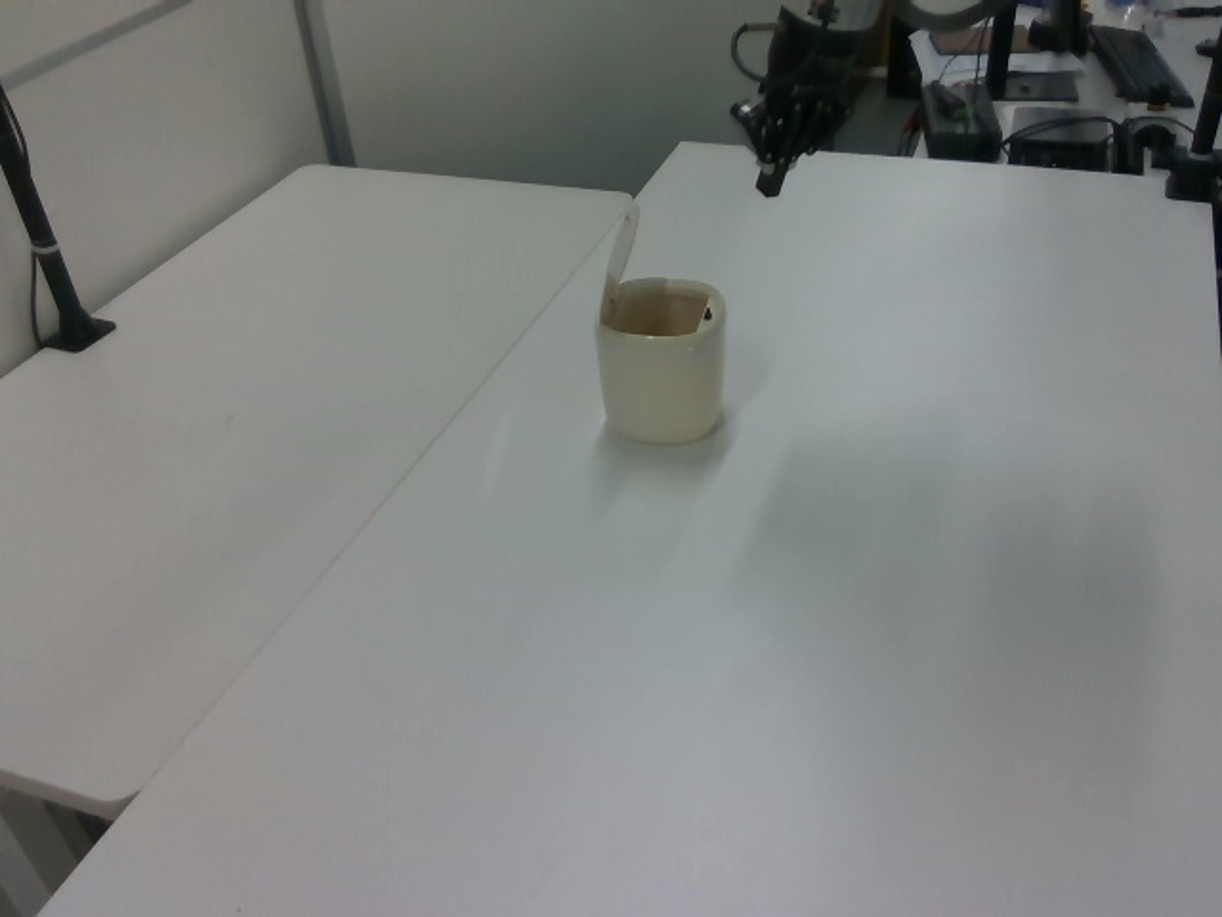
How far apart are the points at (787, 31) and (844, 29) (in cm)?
4.9
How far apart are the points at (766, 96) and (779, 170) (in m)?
0.08
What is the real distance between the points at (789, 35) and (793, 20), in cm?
1.9
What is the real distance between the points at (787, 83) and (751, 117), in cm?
4.2
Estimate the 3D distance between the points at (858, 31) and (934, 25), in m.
0.15
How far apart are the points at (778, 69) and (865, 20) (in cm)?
8.4
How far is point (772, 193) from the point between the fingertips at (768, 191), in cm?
1.2
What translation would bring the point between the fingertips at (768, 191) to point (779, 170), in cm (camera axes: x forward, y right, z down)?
-2.9, 0.7, -1.3
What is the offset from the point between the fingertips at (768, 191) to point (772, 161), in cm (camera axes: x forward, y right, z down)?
-3.7, -0.1, -2.0
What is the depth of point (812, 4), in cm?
95.3
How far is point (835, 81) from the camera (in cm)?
100.6
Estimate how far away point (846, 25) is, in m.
0.96
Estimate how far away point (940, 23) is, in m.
0.85
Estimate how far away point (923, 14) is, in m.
0.85
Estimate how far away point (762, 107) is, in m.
1.03
